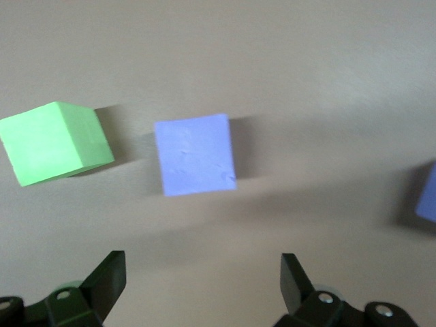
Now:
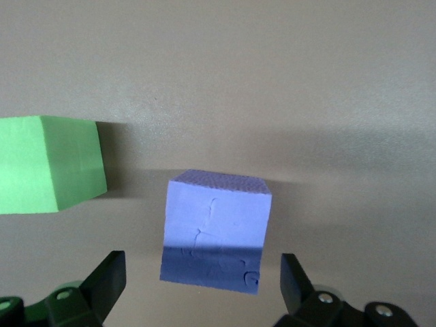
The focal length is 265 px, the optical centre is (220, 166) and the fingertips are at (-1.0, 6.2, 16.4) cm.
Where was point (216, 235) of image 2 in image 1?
[195, 152]
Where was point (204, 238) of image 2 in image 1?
[188, 156]
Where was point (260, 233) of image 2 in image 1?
[225, 142]
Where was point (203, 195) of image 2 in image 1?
[180, 126]
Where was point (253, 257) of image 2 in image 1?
[225, 160]
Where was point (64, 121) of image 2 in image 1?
[72, 106]
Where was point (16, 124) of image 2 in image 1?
[40, 111]
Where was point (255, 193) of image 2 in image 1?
[215, 115]
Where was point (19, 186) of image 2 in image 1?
[51, 156]
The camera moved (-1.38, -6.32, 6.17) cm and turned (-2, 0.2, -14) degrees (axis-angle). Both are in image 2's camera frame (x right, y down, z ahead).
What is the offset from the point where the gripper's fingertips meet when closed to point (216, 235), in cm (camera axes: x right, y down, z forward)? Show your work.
In image 1: (195, 152)
Lens distortion: small
With the camera's turn undone = (195, 152) rotated by (2, -0.2, 14) degrees = (199, 137)
Shift in y = 137 - 235 = -98 px
Pixels from centre = 137 - 166 = -29 px
Depth = (focal length * move down - pixels from centre * move ahead) / shift = (265 * (-6.32) - (-29) * 6.17) / (-98) = (-1674.8 - (-178.93)) / (-98) = -1495.87 / (-98) = 15.3 cm
Right of the camera = (x - centre x) * depth / focal length = (216 - 220) * 15.3 / 265 = -0.2 cm
Down from the camera = (y - centre y) * depth / focal length = (235 - 166) * 15.3 / 265 = 4.0 cm
From the fingertips = (right, down, depth) - fingertips = (-0.2, 4.0, 15.3) - (-1.0, 6.2, 16.4) = (0.8, -2.2, -1.1) cm
Between the fingers? no
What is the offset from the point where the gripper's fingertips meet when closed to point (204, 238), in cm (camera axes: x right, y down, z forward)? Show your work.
In image 1: (188, 156)
Lens distortion: small
With the camera's turn undone = (188, 156) rotated by (2, -0.2, 14) degrees = (191, 139)
Shift in y = 139 - 238 = -99 px
Pixels from centre = 139 - 166 = -27 px
Depth = (focal length * move down - pixels from centre * move ahead) / shift = (265 * (-6.32) - (-27) * 6.17) / (-99) = (-1674.8 - (-166.59)) / (-99) = -1508.21 / (-99) = 15.2 cm
Right of the camera = (x - centre x) * depth / focal length = (204 - 220) * 15.2 / 265 = -0.9 cm
Down from the camera = (y - centre y) * depth / focal length = (238 - 166) * 15.2 / 265 = 4.1 cm
From the fingertips = (right, down, depth) - fingertips = (-0.9, 4.1, 15.2) - (-1.0, 6.2, 16.4) = (0.1, -2.1, -1.2) cm
Between the fingers? no
